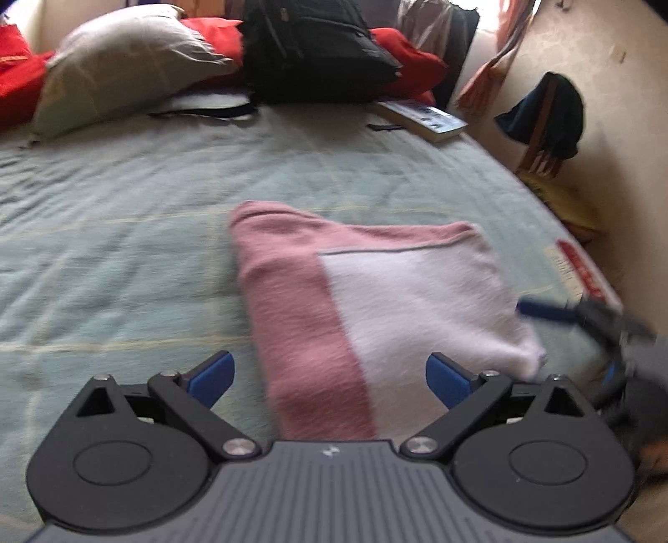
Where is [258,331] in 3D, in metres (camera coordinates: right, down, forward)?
(-0.048, 0.033, 0.203)

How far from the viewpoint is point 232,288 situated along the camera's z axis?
0.824 ft

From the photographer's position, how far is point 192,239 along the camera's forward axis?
278 mm

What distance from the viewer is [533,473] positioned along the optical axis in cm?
4.5

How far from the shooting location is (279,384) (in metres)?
0.175

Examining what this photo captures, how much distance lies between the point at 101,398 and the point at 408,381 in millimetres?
168

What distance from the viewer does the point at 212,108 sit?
471mm

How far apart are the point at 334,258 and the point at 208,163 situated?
0.257m

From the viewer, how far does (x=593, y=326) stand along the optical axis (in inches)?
6.62

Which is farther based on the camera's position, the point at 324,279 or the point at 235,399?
the point at 324,279

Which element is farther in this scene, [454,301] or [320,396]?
[454,301]

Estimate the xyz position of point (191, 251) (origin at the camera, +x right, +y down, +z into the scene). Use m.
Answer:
(-0.129, -0.028, 0.268)

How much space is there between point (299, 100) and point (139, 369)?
61.7cm

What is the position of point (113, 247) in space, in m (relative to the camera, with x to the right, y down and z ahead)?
(-0.211, -0.032, 0.248)

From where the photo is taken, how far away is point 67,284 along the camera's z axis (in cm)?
20.7

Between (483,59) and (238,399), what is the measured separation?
236.3 centimetres

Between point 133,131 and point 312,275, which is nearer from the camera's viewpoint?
point 312,275

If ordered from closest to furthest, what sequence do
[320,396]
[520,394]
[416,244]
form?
[520,394], [320,396], [416,244]

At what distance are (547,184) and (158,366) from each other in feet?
4.849

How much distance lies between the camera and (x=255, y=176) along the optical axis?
37.1 cm

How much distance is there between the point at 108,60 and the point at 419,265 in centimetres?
68.8

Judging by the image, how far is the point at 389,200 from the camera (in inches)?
15.70

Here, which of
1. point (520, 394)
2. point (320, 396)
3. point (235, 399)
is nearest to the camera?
point (520, 394)
